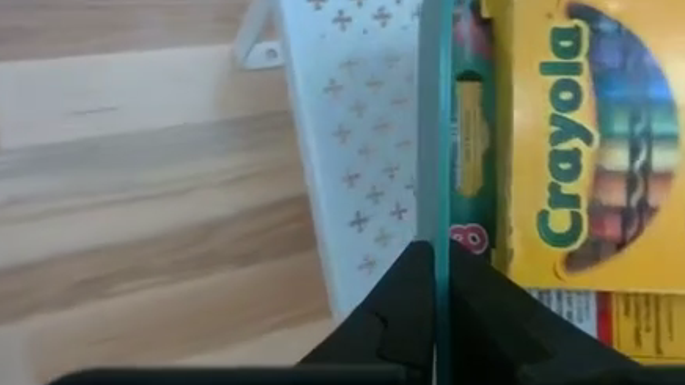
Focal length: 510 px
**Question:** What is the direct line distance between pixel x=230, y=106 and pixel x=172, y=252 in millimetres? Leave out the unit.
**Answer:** 91

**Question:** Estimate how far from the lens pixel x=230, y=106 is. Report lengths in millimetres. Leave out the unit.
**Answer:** 310

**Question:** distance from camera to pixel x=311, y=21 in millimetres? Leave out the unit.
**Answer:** 185

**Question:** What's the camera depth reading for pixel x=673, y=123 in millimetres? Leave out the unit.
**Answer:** 116

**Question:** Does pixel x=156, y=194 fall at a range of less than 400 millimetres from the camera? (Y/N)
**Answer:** Y.

